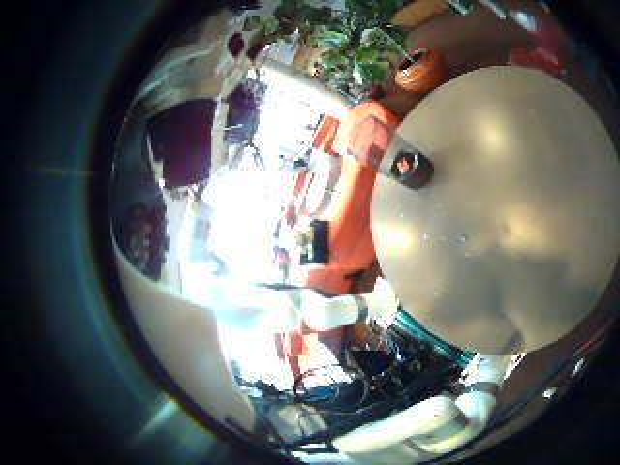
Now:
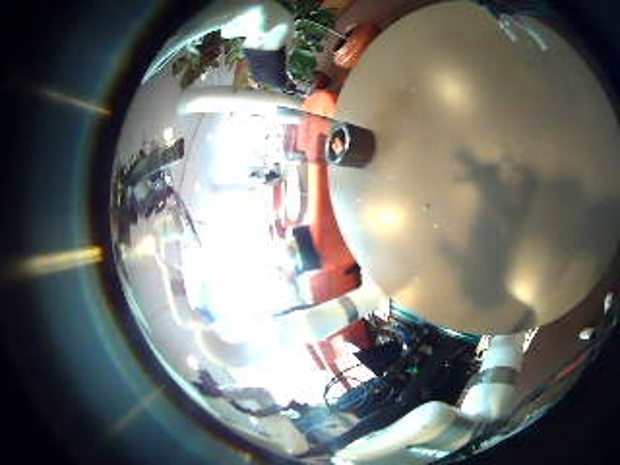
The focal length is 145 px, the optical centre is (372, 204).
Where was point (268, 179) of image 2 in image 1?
[295, 165]
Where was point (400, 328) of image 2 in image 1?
[395, 340]
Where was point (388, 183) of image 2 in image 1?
[435, 209]
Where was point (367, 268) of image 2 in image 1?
[388, 277]
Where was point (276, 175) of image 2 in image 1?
[303, 164]
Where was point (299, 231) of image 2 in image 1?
[317, 224]
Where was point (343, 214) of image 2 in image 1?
[383, 224]
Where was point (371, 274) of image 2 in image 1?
[391, 282]
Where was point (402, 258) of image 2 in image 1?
[428, 274]
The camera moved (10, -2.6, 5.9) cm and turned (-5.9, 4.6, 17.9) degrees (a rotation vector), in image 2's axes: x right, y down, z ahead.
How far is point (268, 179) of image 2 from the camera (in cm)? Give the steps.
In image 1: (295, 165)
Lens distortion: too large to triangulate
Depth by eye ≈ 367.1 cm
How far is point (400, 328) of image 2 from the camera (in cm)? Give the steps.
In image 1: (395, 340)
Lens distortion: too large to triangulate
Depth by eye ≈ 42.3 cm
